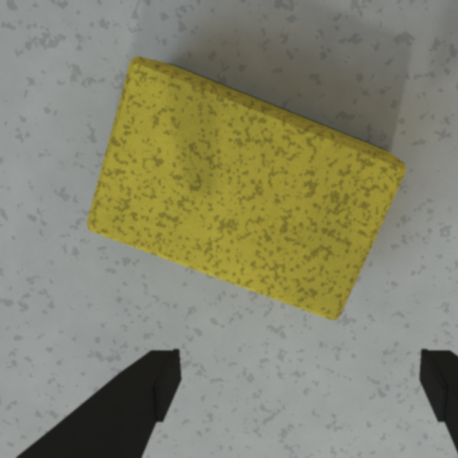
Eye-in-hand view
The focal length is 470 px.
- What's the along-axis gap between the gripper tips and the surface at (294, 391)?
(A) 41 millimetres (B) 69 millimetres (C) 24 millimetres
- (B)
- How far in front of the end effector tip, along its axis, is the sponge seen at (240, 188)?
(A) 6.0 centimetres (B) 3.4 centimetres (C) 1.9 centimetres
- (B)
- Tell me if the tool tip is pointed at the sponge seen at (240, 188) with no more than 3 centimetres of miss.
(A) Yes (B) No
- (B)
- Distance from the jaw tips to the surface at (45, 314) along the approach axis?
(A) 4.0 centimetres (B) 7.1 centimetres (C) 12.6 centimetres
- (B)
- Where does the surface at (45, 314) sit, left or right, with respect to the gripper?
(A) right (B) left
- (B)
